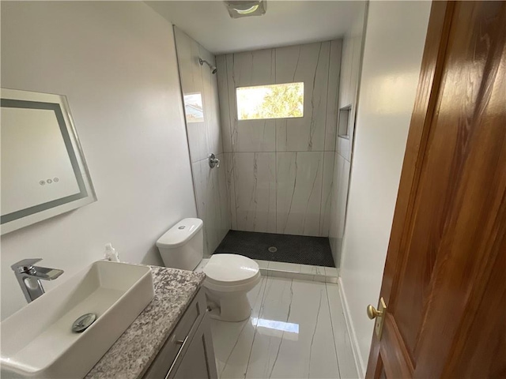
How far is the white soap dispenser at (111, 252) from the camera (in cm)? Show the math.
Opposite edges: (110, 243), (110, 261)
Actual span ≈ 8.7 cm
Span in the image = 261 − 243 = 18 px
Focal length ≈ 210 px
Depth = focal length × actual span / span in the image = 210 × 8.7 / 18 = 101.5 cm
